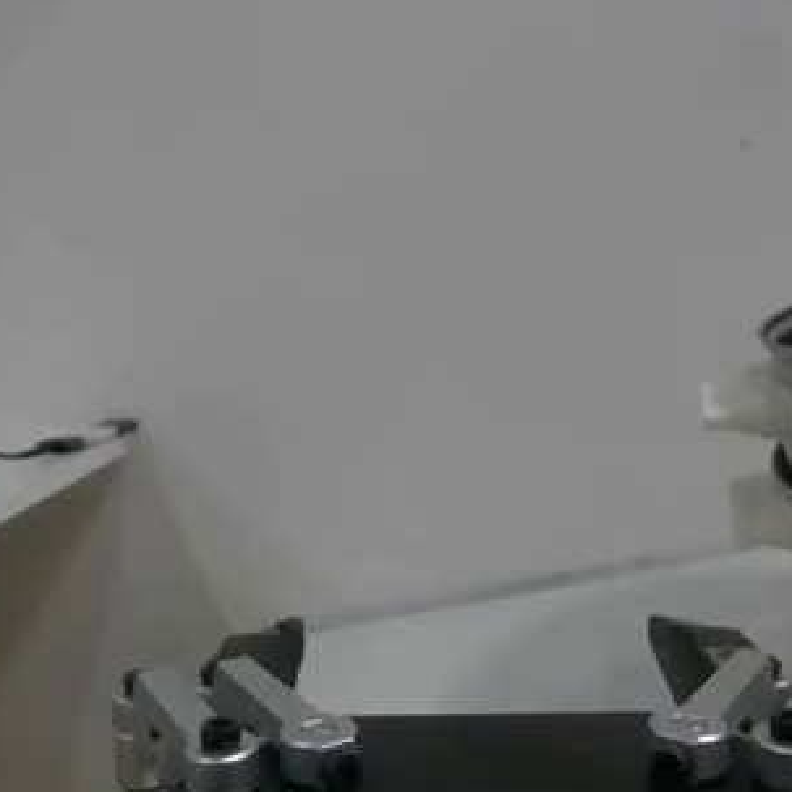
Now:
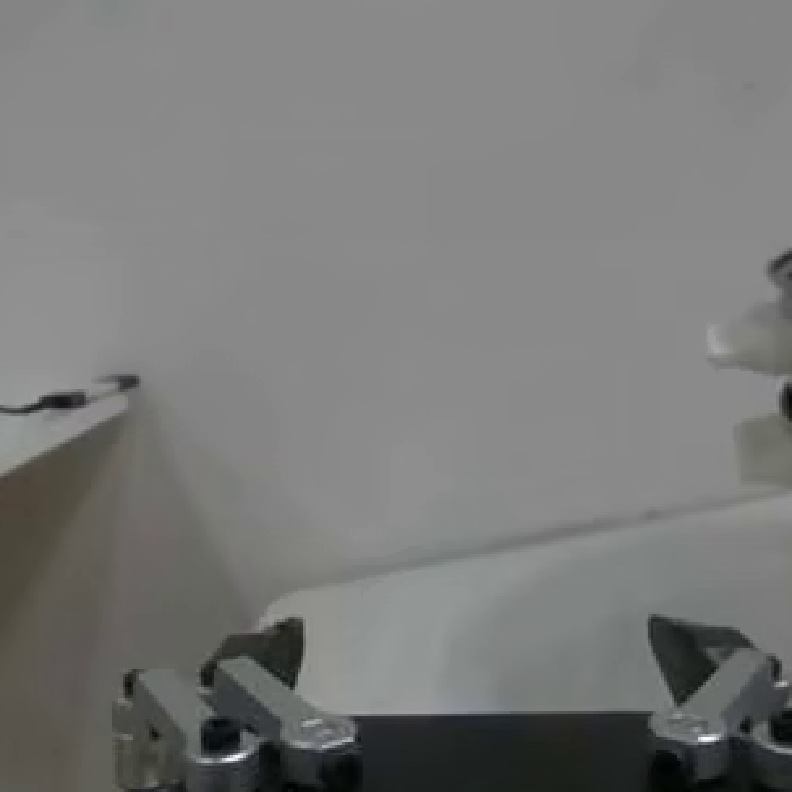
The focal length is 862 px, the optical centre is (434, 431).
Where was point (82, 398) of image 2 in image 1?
[80, 443]
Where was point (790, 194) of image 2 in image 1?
[782, 249]
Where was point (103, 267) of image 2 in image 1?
[103, 313]
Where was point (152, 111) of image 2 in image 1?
[155, 160]
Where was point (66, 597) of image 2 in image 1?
[60, 640]
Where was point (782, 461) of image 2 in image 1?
[776, 522]
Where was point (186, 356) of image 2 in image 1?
[185, 401]
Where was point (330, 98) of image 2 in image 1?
[330, 150]
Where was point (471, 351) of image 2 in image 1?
[468, 399]
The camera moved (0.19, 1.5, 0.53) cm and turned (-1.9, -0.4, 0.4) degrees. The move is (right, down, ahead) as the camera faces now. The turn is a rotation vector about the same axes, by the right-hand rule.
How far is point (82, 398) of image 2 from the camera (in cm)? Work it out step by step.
Same point in image 1: (80, 443)
Lens distortion: small
Without the rotation = (80, 443) rotated by (1.9, 0.4, -0.4) degrees = (87, 417)
Parallax in y = 417 - 398 = 19 px
Pixels from centre = 417 - 431 = -14 px
Depth = (focal length * move down - pixels from centre * move ahead) / parallax = (862 * 1.5 - (-14) * 0.53) / 19 = (1293 - (-7.42)) / 19 = 1300.42 / 19 = 68.4 cm
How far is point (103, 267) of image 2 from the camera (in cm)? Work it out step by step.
Same point in image 1: (103, 313)
Lens distortion: small
Without the rotation = (103, 313) rotated by (1.9, 0.4, -0.4) degrees = (107, 286)
Parallax in y = 286 - 267 = 19 px
Pixels from centre = 286 - 431 = -145 px
Depth = (focal length * move down - pixels from centre * move ahead) / parallax = (862 * 1.5 - (-145) * 0.53) / 19 = (1293 - (-76.85)) / 19 = 1369.85 / 19 = 72.1 cm
